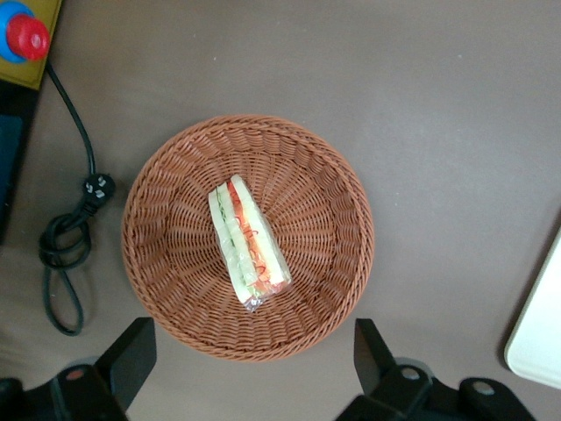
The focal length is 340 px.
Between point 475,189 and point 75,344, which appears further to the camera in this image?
point 75,344

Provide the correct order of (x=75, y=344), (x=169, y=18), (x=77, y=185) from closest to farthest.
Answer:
1. (x=169, y=18)
2. (x=77, y=185)
3. (x=75, y=344)

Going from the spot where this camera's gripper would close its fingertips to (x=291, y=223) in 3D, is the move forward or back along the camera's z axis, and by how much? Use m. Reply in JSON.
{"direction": "forward", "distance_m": 0.262}

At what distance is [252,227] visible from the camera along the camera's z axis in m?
0.357

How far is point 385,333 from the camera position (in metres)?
0.468

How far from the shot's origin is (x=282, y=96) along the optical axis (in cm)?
42.0

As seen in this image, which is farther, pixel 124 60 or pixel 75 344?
pixel 75 344

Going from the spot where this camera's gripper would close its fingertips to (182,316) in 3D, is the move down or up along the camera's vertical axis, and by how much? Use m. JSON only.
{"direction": "down", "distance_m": 0.073}

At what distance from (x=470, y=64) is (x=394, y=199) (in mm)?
188

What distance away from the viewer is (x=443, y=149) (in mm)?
431

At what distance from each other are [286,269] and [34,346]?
1.259ft

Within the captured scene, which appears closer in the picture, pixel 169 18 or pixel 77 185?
pixel 169 18

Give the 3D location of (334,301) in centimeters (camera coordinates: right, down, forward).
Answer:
(6.3, 10.5, 41.5)

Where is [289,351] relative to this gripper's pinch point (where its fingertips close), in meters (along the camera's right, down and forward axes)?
(0.020, 0.112, 0.247)

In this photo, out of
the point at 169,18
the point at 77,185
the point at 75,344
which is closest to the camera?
the point at 169,18

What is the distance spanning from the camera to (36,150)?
427 mm

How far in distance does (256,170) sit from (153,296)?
196mm

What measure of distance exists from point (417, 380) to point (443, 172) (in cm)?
38.8

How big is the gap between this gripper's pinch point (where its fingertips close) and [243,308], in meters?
0.294

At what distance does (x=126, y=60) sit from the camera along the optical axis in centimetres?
41.3

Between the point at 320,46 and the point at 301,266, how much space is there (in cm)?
27.2

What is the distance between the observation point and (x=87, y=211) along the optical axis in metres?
0.422

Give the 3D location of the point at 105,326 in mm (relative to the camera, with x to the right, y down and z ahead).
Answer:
(-243, 153, 464)

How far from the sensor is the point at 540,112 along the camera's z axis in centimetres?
42.6

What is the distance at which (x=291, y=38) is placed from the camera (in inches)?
16.16

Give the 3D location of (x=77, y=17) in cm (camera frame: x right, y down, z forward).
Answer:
(-24.6, -23.6, 40.5)

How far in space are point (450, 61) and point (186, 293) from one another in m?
0.441
